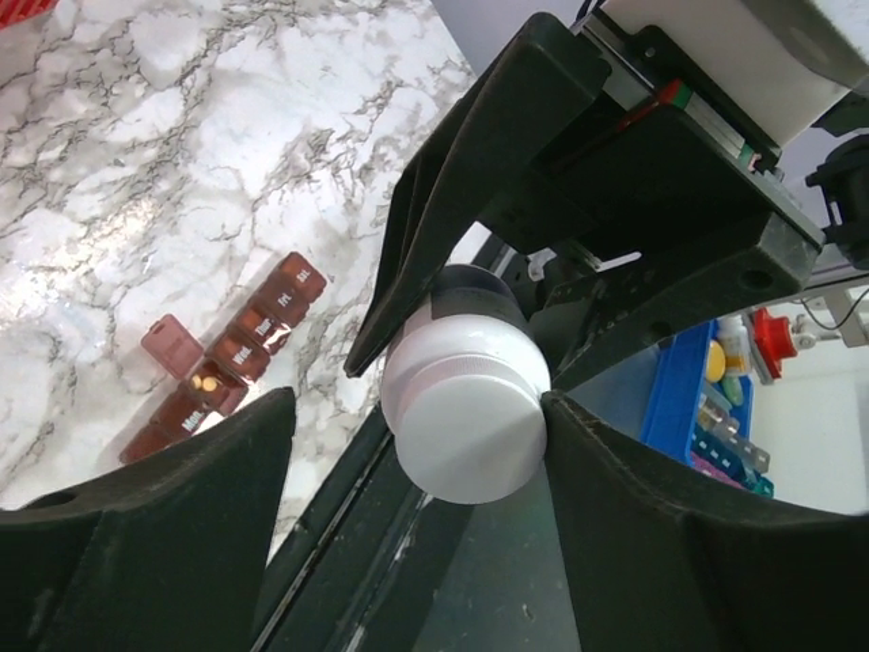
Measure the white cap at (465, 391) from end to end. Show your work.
Physical size ~ 5.0 cm
Endpoints: (465, 315), (465, 503)
Apparent size = 503 - 315 = 188 px
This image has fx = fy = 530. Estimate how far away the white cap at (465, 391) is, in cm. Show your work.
Depth = focal length * physical size / apparent size = 530 * 5.0 / 188 = 14.1 cm
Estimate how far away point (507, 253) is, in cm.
68.9
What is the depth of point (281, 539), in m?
0.40
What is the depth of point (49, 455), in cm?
30.9
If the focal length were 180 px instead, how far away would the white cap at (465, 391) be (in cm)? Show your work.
Depth = focal length * physical size / apparent size = 180 * 5.0 / 188 = 4.8 cm
